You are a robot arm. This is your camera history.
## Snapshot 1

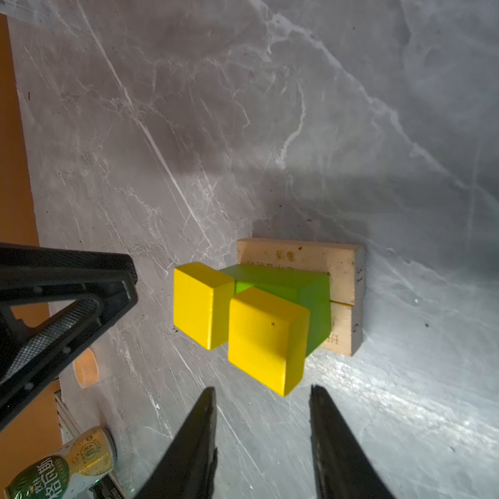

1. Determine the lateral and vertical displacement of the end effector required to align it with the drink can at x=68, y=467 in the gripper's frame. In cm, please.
left 25.5 cm, then down 32.7 cm
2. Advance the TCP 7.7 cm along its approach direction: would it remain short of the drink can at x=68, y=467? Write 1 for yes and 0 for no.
1
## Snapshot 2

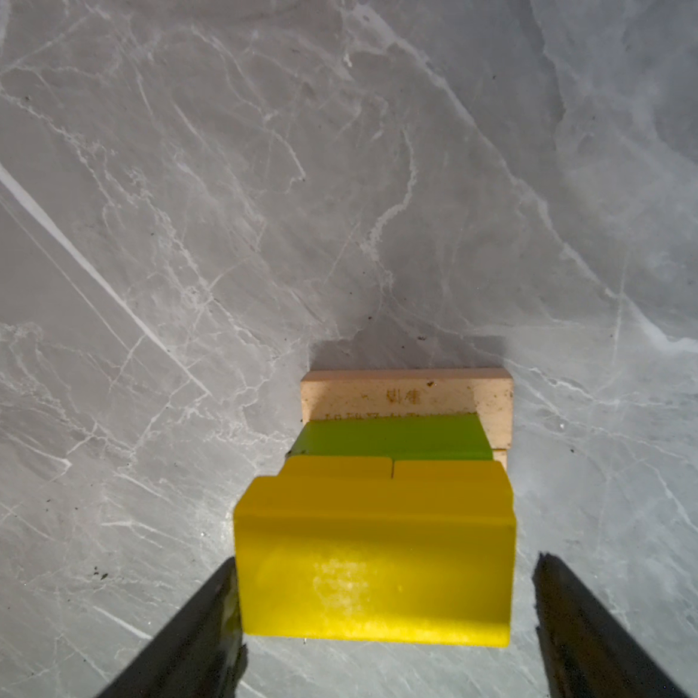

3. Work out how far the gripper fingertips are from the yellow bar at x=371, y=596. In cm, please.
0.8 cm
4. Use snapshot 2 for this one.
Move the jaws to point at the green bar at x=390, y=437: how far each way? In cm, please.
right 0.0 cm, then up 0.7 cm
